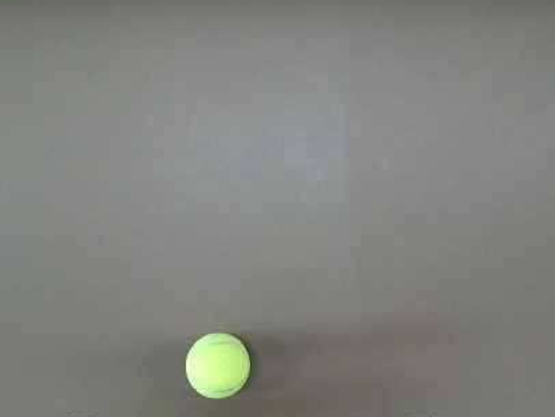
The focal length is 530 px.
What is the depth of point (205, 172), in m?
0.558
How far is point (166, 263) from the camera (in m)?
0.561
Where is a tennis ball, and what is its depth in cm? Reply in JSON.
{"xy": [219, 361], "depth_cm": 52.2}
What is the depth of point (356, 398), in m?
0.567
